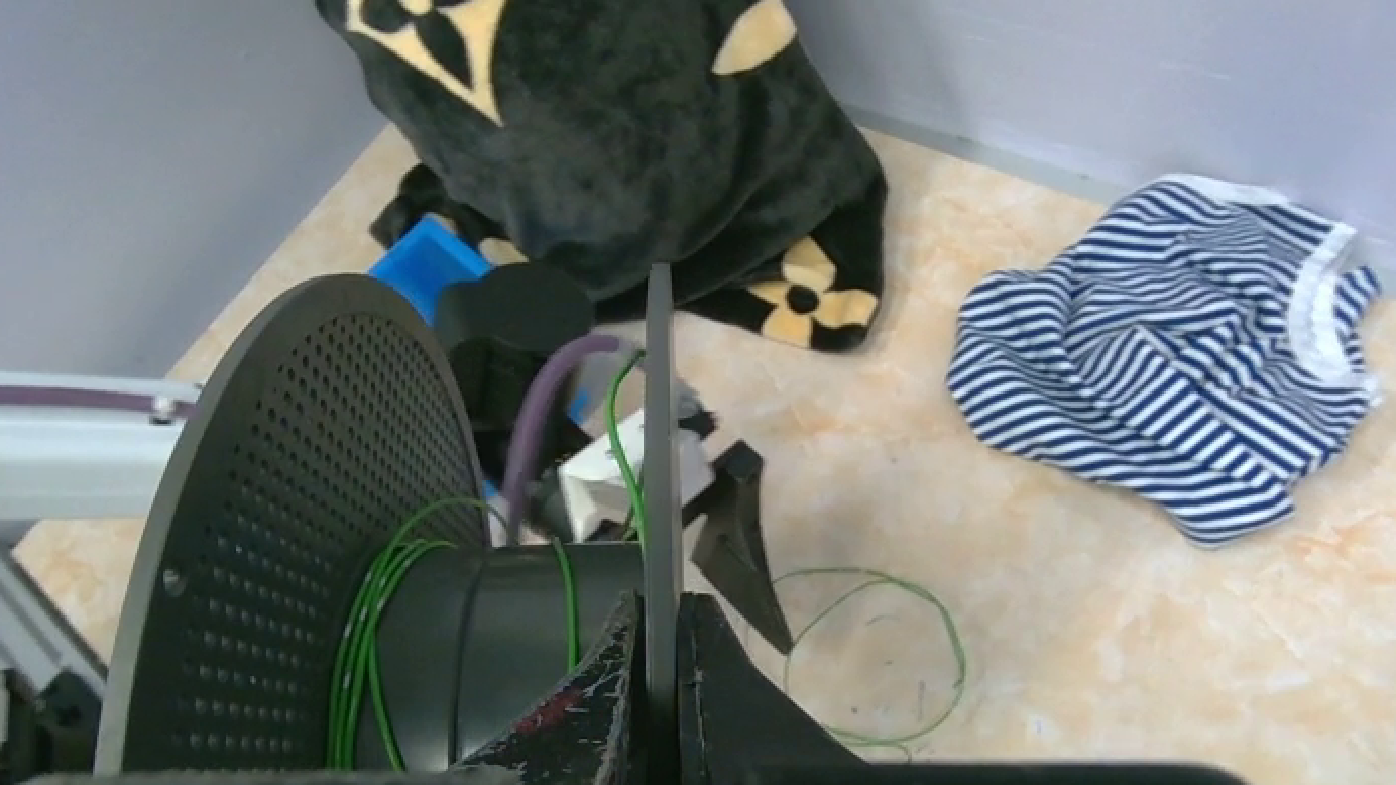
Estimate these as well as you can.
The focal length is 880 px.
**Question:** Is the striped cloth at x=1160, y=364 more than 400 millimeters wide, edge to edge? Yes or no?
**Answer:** no

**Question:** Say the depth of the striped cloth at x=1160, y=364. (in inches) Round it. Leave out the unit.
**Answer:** 20

